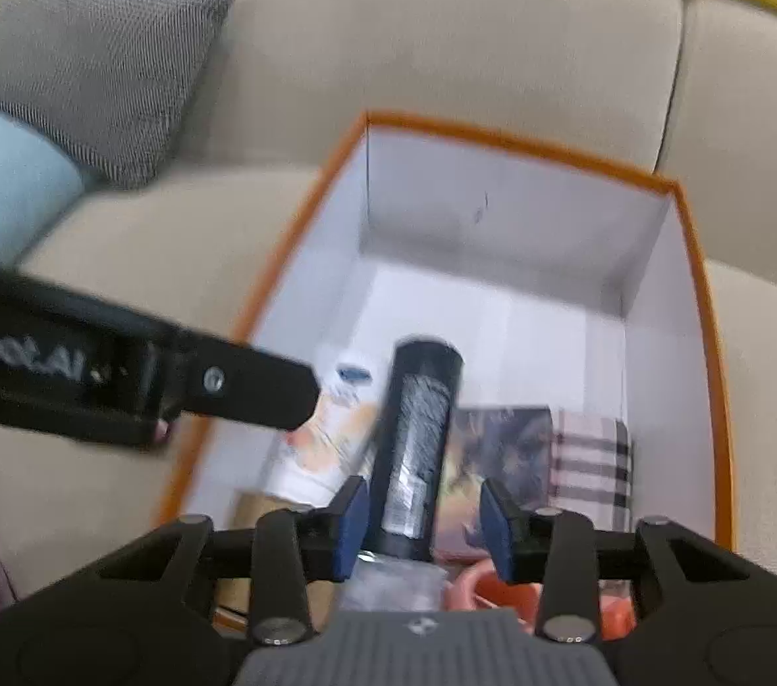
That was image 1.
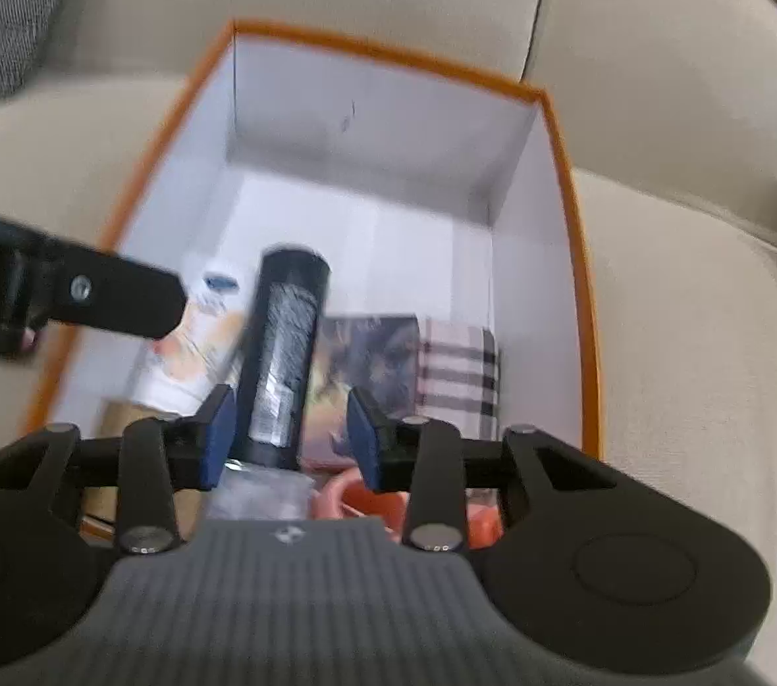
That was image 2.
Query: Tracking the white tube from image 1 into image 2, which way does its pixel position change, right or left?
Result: Left
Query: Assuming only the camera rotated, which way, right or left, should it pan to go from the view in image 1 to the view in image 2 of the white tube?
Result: Right
